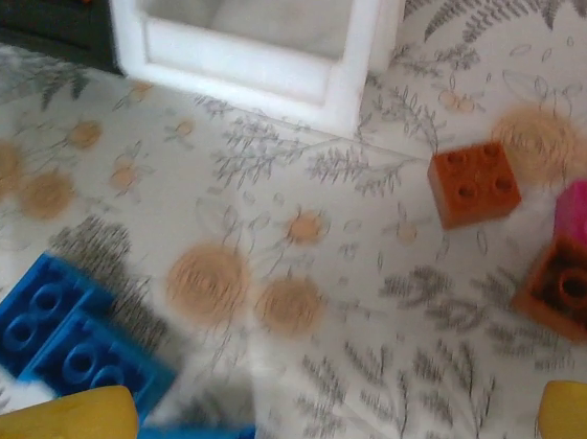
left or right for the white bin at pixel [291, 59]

Left for the white bin at pixel [291, 59].

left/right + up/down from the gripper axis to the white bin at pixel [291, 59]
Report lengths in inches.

Go 0.7 inches left and 2.8 inches up.

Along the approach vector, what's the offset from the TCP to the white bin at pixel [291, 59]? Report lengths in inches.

4.8 inches along the approach axis.

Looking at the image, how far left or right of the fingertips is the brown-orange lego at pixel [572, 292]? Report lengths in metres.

It comes to 0.097 metres right.

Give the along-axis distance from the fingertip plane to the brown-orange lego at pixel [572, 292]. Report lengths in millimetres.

71 millimetres from the fingertips.

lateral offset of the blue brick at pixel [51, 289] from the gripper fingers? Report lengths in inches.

Around 4.9 inches left.

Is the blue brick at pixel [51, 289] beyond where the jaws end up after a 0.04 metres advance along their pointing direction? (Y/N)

Y.

